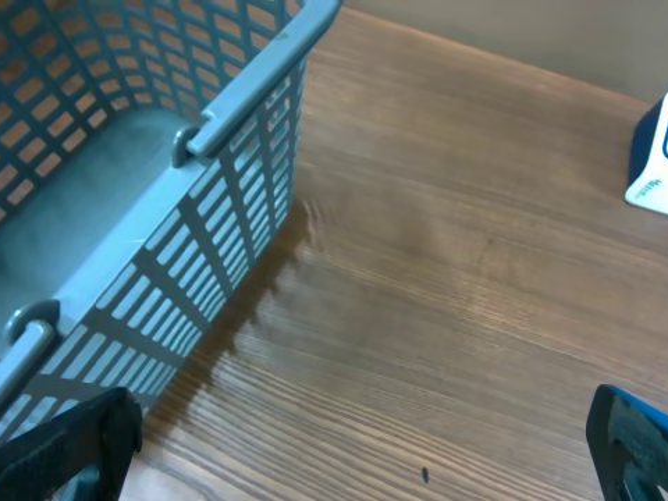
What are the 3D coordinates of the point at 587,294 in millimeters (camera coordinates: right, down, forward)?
(278, 48, 474)

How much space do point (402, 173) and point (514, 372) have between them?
0.254 m

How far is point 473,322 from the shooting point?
0.462m

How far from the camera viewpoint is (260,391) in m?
0.434

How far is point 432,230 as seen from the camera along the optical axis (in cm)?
50.5

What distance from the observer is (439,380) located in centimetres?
43.8

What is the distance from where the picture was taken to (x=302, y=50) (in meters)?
0.235

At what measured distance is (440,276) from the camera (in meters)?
0.482

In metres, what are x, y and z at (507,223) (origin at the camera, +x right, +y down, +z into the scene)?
(0.200, -0.031, 0.509)

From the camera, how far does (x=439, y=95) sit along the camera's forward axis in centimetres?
58.5

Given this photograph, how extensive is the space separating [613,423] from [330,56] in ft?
1.995

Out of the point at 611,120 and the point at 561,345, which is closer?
the point at 561,345

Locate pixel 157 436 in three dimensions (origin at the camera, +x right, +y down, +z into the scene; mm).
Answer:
(-159, 169, 419)

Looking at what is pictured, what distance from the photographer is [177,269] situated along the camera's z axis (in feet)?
0.923

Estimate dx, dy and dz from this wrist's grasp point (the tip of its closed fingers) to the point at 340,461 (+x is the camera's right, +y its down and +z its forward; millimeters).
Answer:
(1, 158, 315)

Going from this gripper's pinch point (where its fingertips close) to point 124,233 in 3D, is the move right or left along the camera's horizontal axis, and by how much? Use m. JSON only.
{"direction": "left", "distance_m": 0.094}

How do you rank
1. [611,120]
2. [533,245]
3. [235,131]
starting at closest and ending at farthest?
[235,131] < [533,245] < [611,120]

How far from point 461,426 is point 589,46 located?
20.16 inches

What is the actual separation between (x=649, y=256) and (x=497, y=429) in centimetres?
27.3

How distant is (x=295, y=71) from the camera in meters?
0.291

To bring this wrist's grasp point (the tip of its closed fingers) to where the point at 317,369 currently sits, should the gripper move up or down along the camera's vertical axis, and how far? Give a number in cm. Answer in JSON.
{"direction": "down", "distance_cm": 8.2}

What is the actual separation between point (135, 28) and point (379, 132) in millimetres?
280

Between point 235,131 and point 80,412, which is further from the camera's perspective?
point 235,131

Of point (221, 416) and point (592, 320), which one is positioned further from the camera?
point (592, 320)

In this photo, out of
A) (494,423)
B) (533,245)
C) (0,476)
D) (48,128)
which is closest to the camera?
(0,476)

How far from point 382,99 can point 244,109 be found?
401 mm

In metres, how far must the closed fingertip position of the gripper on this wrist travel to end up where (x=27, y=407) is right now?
0.191
